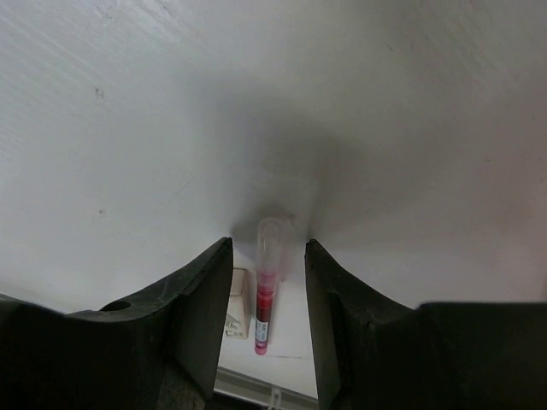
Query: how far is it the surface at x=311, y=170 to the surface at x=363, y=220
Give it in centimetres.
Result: Roughly 3.4 centimetres.
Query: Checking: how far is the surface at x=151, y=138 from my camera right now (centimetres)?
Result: Roughly 11.5 centimetres.
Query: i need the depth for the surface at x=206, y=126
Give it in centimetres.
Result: Roughly 10.9 centimetres.
